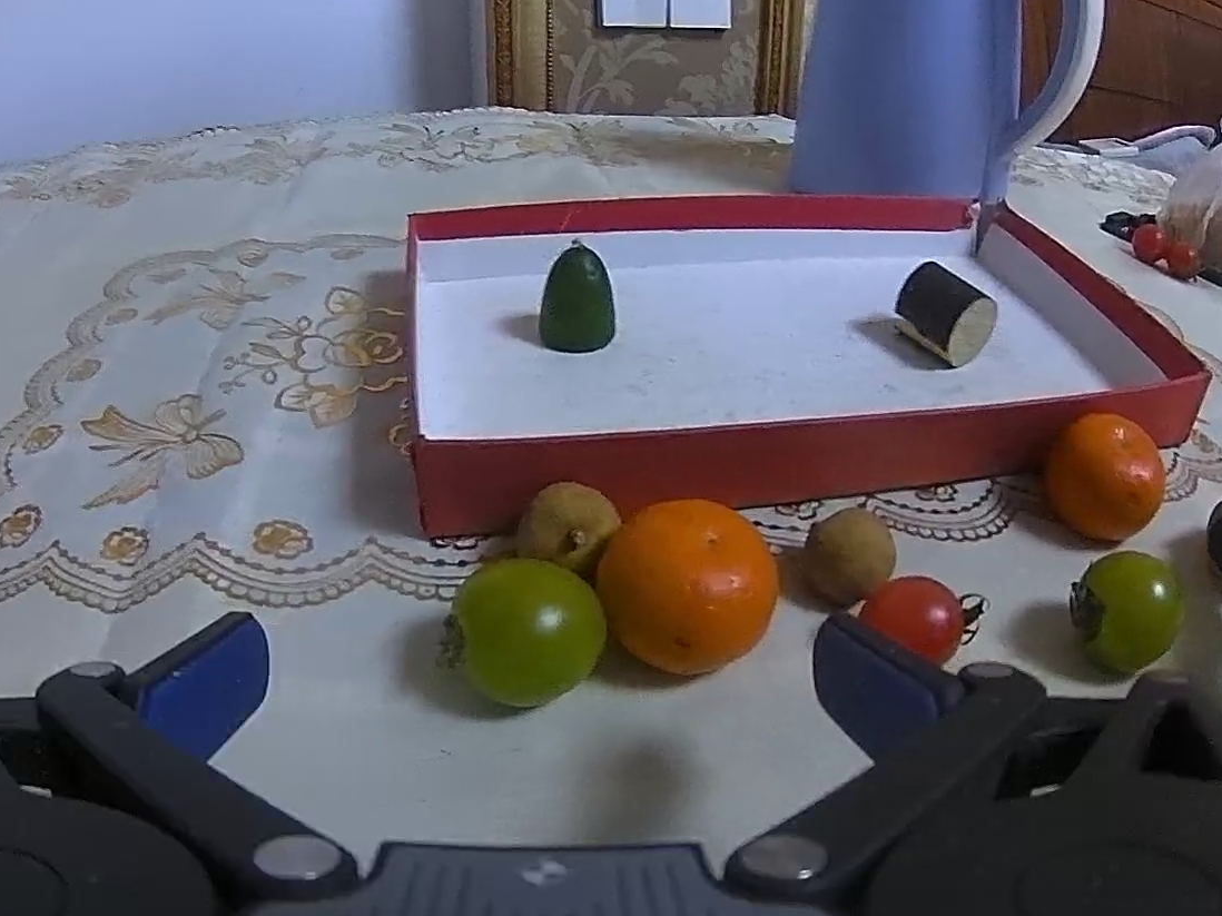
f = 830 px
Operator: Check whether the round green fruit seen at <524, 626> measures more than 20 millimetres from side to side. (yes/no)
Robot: yes
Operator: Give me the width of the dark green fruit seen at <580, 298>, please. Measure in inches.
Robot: I'd estimate 1.1 inches.
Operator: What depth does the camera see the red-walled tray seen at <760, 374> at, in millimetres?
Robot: Its depth is about 313 millimetres.
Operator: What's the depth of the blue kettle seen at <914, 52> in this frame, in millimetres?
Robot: Approximately 416 millimetres.
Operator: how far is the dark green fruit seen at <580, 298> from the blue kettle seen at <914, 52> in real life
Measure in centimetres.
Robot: Estimated: 28.1 centimetres.
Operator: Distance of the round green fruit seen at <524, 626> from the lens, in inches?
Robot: Estimated at 7.0 inches.
